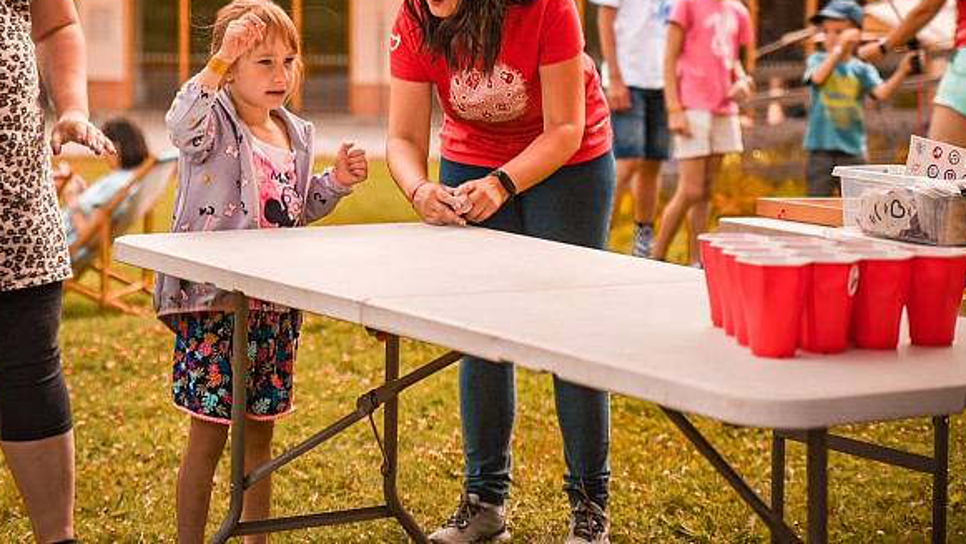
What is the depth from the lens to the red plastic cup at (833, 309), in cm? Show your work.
Edges: (835, 251), (823, 354)
Actual span across the line of sight: about 12.1 cm
Span in pixels = sqrt((835 - 823)^2 + (354 - 251)^2) = 104 px
Focal length: about 1620 px
Depth = focal length * actual span / span in pixels = 1620 * 12.1 / 104 = 188.5 cm
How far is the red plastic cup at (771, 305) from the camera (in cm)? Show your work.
Edges: (771, 252), (771, 358)
Actual span across the line of sight: about 12.2 cm
Span in pixels = 358 - 252 = 106 px
Depth = focal length * actual span / span in pixels = 1620 * 12.2 / 106 = 186.5 cm
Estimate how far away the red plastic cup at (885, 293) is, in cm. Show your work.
Edges: (887, 250), (874, 350)
Actual span across the line of sight: about 12.0 cm
Span in pixels = sqrt((887 - 874)^2 + (350 - 250)^2) = 101 px
Depth = focal length * actual span / span in pixels = 1620 * 12.0 / 101 = 192.5 cm
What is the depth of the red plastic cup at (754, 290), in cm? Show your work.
Edges: (756, 236), (756, 356)
Actual span across the line of sight: about 14.6 cm
Span in pixels = 356 - 236 = 120 px
Depth = focal length * actual span / span in pixels = 1620 * 14.6 / 120 = 197.1 cm
